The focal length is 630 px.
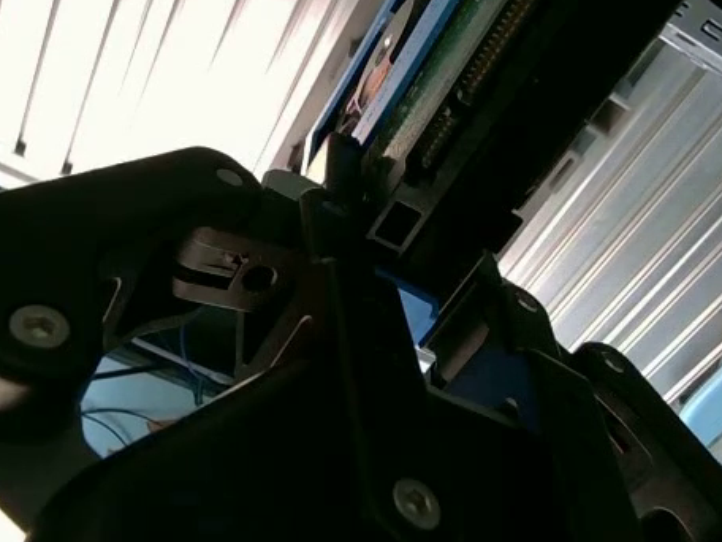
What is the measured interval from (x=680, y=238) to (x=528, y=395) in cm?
49.7

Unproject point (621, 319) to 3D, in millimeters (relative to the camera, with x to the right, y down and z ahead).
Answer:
(238, 44, 578)

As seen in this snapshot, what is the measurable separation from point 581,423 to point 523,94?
6.1cm

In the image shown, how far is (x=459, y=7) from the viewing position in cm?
14.2

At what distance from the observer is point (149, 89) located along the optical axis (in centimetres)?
47.7

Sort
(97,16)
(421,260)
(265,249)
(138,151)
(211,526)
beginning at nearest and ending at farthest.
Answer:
1. (211,526)
2. (265,249)
3. (421,260)
4. (97,16)
5. (138,151)

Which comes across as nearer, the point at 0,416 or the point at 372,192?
the point at 0,416

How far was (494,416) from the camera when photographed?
9.5cm

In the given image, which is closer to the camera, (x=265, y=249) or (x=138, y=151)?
(x=265, y=249)

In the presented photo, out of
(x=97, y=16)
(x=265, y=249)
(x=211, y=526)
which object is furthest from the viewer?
(x=97, y=16)

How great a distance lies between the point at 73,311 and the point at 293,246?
4.7 centimetres

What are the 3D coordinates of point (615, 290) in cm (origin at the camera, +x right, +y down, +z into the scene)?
(22.6, 1.7, 56.2)

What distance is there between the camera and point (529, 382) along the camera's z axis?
0.101 m

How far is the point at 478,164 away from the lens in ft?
0.410

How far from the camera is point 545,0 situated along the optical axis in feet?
0.368

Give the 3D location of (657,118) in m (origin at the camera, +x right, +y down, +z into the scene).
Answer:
(0.226, -0.117, 0.475)

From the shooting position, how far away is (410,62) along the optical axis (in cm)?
15.4

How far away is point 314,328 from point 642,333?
0.561 m

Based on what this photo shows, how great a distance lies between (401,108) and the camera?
0.497 feet

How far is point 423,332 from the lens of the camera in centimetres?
13.6

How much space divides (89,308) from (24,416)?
0.014 metres

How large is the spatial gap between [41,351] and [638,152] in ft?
1.645

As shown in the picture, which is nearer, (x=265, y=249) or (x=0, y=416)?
(x=0, y=416)
